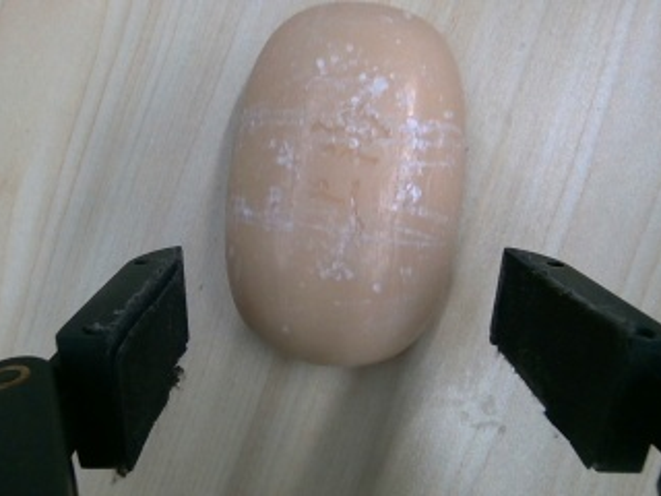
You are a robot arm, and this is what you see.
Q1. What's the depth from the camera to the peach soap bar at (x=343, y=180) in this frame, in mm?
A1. 104 millimetres

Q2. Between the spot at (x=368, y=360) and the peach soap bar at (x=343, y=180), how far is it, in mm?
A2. 45 millimetres

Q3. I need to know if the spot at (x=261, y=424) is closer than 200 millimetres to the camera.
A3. yes

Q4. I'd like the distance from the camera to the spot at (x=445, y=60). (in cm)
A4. 11.4 centimetres

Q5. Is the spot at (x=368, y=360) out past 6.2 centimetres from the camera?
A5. yes

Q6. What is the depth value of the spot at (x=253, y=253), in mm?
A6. 106 millimetres

